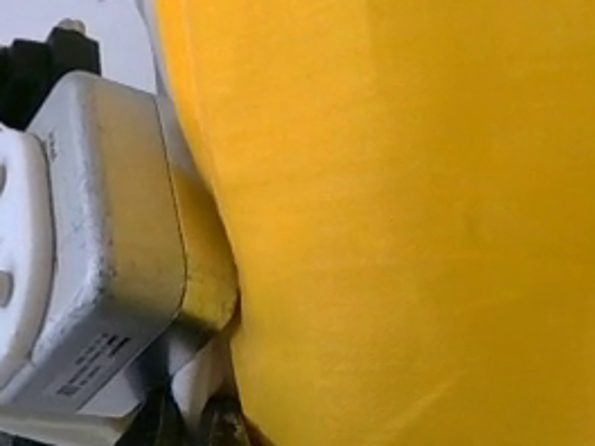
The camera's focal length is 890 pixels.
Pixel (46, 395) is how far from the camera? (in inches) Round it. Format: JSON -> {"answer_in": 5}
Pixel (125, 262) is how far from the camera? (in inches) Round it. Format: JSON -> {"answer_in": 5}
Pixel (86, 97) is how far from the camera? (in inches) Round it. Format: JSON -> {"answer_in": 5}
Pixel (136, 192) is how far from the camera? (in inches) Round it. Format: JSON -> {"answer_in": 5}
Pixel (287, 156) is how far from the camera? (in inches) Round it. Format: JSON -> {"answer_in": 5}
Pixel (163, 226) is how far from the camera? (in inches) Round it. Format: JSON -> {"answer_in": 5}
